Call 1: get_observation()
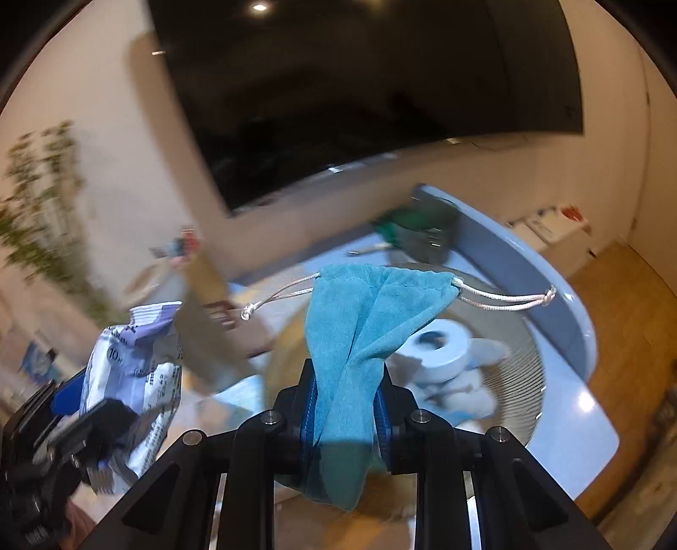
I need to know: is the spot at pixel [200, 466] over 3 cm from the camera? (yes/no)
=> Yes
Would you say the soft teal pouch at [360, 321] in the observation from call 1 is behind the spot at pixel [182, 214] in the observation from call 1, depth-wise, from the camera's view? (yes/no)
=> No
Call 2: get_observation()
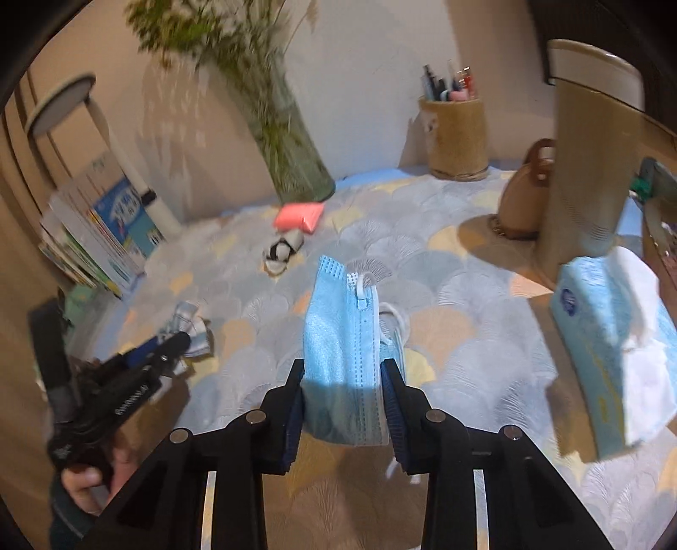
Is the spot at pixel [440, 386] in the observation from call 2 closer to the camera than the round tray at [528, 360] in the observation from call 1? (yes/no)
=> Yes
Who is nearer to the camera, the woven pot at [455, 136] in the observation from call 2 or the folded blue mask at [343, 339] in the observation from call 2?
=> folded blue mask
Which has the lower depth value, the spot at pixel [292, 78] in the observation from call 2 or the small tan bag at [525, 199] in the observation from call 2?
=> small tan bag at [525, 199] in the observation from call 2
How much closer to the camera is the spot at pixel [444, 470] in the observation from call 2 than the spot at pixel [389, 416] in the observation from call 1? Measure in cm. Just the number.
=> 2.5
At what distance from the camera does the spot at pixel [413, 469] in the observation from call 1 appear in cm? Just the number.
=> 6.6
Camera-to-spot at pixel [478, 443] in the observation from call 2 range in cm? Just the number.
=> 6.6
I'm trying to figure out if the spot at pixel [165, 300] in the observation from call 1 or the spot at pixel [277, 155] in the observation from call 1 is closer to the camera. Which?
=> spot at pixel [165, 300] in the observation from call 1
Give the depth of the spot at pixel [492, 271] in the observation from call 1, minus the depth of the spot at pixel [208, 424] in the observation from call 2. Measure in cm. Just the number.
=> 18.1
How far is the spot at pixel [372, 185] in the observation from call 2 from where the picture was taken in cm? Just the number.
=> 35.9
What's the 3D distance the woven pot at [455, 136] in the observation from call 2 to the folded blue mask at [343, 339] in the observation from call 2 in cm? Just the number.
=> 30.3
